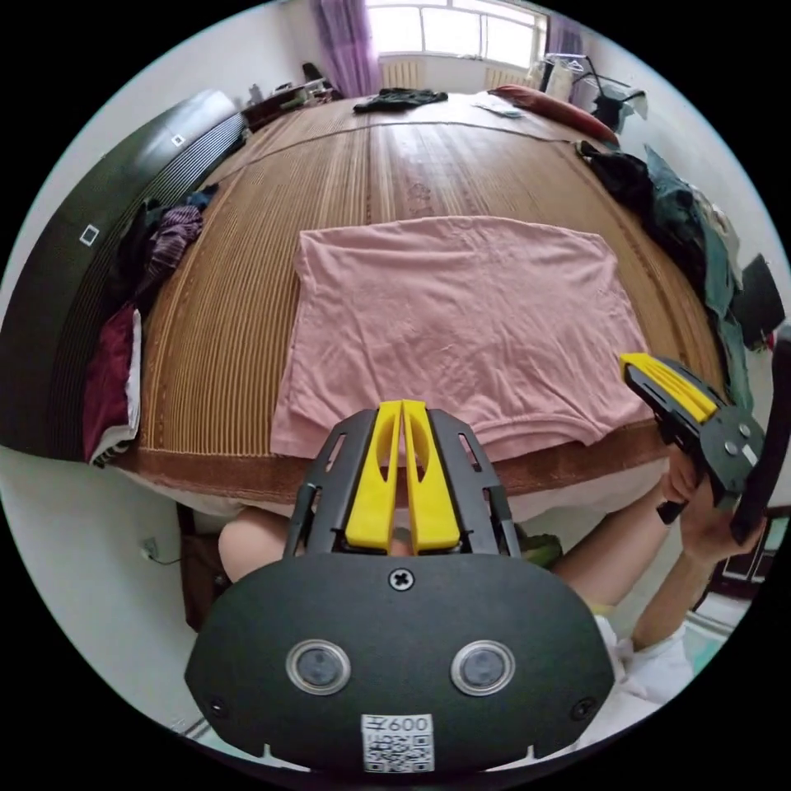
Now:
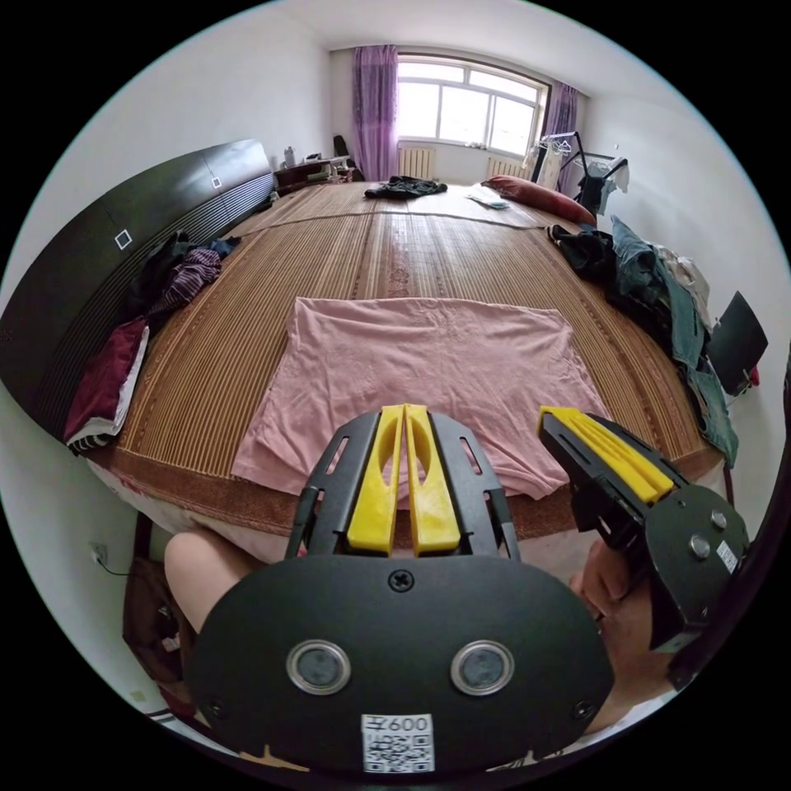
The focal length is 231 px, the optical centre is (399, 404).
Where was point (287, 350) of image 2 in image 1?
[302, 297]
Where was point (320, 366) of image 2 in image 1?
[346, 310]
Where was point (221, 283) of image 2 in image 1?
[206, 236]
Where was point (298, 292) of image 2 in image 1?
[299, 225]
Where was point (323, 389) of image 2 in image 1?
[355, 338]
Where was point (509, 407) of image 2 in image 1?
[563, 346]
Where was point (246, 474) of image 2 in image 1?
[288, 449]
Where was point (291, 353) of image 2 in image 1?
[308, 299]
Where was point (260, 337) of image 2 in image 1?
[266, 286]
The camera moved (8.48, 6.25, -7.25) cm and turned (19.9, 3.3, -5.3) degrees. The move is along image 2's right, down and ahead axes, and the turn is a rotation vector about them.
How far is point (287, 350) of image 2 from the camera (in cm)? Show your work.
In image 1: (302, 297)
Lens distortion: too large to triangulate
Estimated depth ≈ 68.7 cm
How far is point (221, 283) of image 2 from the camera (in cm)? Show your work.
In image 1: (206, 236)
Lens distortion: too large to triangulate
Estimated depth ≈ 98.0 cm
